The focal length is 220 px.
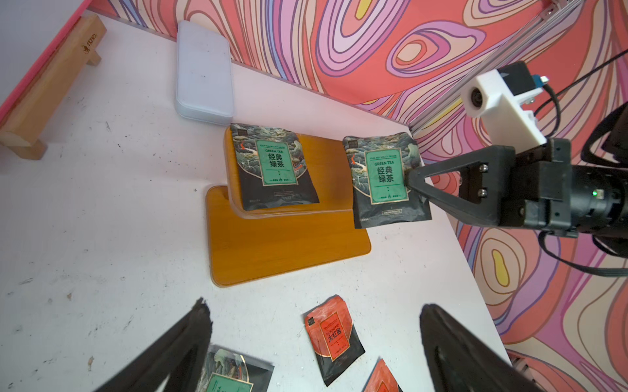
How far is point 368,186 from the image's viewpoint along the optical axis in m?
0.211

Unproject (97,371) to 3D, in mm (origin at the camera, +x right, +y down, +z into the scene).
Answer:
(-201, 155, 203)

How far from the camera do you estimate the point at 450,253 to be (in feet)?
1.953

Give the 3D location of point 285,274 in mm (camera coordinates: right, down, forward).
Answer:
(-45, 117, 334)

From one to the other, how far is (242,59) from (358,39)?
0.918 ft

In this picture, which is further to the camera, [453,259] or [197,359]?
[453,259]

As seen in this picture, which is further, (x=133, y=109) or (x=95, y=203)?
(x=133, y=109)

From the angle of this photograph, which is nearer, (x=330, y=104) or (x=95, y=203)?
(x=95, y=203)

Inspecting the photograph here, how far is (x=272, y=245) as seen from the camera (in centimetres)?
33.2

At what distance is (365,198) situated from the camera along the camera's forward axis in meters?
0.207

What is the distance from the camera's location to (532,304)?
1.835 feet

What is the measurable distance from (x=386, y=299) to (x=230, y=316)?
28.1 cm

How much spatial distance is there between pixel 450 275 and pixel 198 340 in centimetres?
62.4

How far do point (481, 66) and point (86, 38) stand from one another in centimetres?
90.0

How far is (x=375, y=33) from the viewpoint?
528mm

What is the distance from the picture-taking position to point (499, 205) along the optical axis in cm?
19.1

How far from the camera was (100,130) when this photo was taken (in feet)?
0.938
